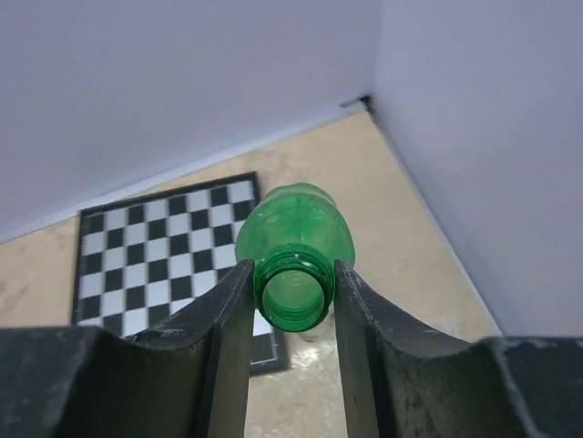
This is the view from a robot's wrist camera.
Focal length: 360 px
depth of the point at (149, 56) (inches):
18
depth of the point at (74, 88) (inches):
18
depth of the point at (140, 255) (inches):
22
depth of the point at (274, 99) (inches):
24
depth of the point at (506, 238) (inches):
17
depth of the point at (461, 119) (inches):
17
